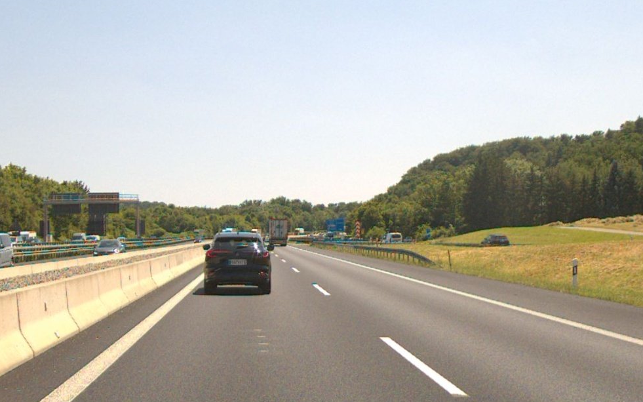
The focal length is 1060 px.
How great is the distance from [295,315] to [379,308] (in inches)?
109

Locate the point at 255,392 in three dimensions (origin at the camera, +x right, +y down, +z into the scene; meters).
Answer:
(-0.65, 1.79, 10.35)

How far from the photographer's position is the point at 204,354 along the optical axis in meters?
13.5

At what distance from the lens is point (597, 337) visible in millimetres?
16635

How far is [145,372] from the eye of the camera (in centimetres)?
1187

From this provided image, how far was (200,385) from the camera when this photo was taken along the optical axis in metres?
10.9

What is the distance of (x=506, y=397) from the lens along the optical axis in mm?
10208

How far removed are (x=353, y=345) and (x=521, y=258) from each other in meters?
41.7

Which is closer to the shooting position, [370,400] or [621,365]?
[370,400]

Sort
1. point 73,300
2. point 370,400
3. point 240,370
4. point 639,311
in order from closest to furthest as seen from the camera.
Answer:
point 370,400
point 240,370
point 73,300
point 639,311

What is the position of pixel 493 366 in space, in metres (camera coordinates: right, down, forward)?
(2.07, 1.90, 12.77)

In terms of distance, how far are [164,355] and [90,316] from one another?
483cm

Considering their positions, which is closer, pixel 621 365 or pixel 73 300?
pixel 621 365

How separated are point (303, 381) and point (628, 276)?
28416 millimetres

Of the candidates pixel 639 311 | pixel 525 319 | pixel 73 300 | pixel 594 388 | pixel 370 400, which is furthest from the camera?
pixel 639 311

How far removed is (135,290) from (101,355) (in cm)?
1188

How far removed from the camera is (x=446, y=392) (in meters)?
10.7

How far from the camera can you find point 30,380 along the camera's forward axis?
11118 mm

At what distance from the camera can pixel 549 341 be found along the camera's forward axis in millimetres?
15577

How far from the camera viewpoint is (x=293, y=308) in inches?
884

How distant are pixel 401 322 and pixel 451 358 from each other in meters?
5.40

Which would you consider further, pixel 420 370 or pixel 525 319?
pixel 525 319

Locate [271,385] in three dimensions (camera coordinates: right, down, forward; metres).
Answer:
(-0.52, 1.83, 10.98)
